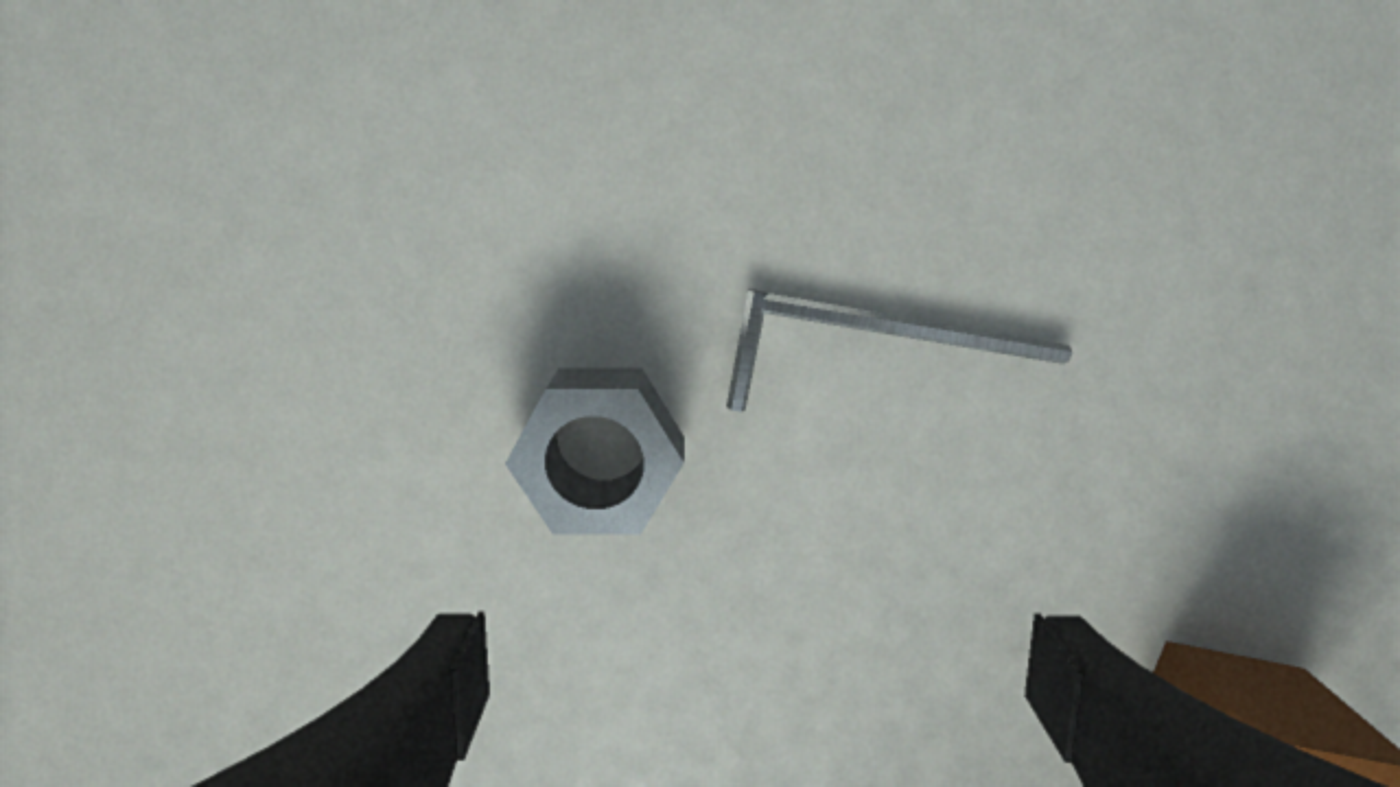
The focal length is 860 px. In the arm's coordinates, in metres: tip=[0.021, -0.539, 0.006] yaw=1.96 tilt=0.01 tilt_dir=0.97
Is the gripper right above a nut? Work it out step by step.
Nut: pixel (580, 492)
Spot straight below the gripper: (732, 450)
Offset right in the image ≈ -0.040 m
Offset up in the image ≈ -0.007 m
Image right, in the arm's axes = (cos(yaw), sin(yaw)) = (cos(1.96), sin(1.96)) = (-0.379, 0.925)
Image up, in the arm's axes = (-sin(yaw), cos(yaw)) = (-0.925, -0.379)
Move = offset right × image right + offset up × image up = -0.040 × (-0.379, 0.925) + (-0.007) × (-0.925, -0.379) = (0.022, -0.034) m
Target = tip + move = (0.021, -0.539) + (0.022, -0.034) = (0.043, -0.573) m
Length of the move = √(0.022² + (-0.034)²) = 0.040 m
Lined up (within 0.02 m)? 0.040 ≥ 0.02, so no
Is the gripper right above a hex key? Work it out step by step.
Hex key: pixel (871, 324)
Spot straight below the gripper: (732, 450)
Offset right in the image ≈ 0.035 m
Offset up in the image ≈ 0.035 m
Image right, in the arm's axes = (cos(yaw), sin(yaw)) = (cos(1.96), sin(1.96)) = (-0.379, 0.925)
Image up, in the arm's axes = (-sin(yaw), cos(yaw)) = (-0.925, -0.379)
Move = offset right × image right + offset up × image up = 0.035 × (-0.379, 0.925) + 0.035 × (-0.925, -0.379) = (-0.046, 0.019) m
Target = tip + move = (0.021, -0.539) + (-0.046, 0.019) = (-0.025, -0.520) m
Length of the move = √((-0.046)² + 0.019²) = 0.050 m
Lined up (within 0.02 m)? 0.050 ≥ 0.02, so no
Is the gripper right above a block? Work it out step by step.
Block: pixel (1282, 707)
Spot straight below the gripper: (732, 450)
Offset right in the image ≈ 0.145 m
Offset up in the image ≈ -0.062 m
Image right, in the arm's axes = (cos(yaw), sin(yaw)) = (cos(1.96), sin(1.96)) = (-0.379, 0.925)
Image up, in the arm's axes = (-sin(yaw), cos(yaw)) = (-0.925, -0.379)
Move = offset right × image right + offset up × image up = 0.145 × (-0.379, 0.925) + (-0.062) × (-0.925, -0.379) = (0.002, 0.158) m
Target = tip + move = (0.021, -0.539) + (0.002, 0.158) = (0.023, -0.381) m
Length of the move = √(0.002² + 0.158²) = 0.158 m
Lined up (within 0.02 m)? 0.158 ≥ 0.02, so no
